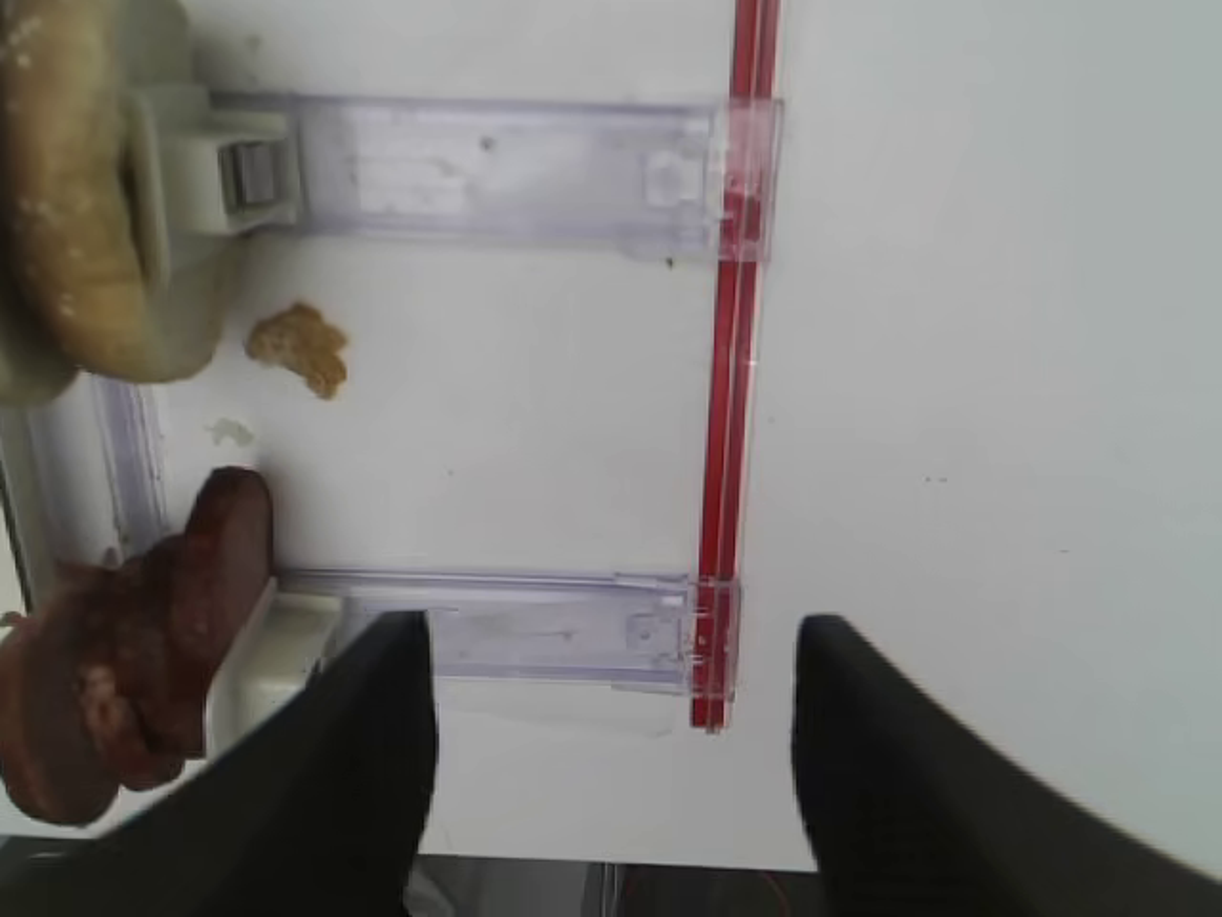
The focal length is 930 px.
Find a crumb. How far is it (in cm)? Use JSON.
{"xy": [300, 348], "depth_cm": 24.6}
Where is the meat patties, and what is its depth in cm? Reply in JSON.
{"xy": [123, 640], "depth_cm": 22.2}
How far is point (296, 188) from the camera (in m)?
0.227
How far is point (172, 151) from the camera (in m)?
0.183
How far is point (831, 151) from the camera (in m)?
0.226
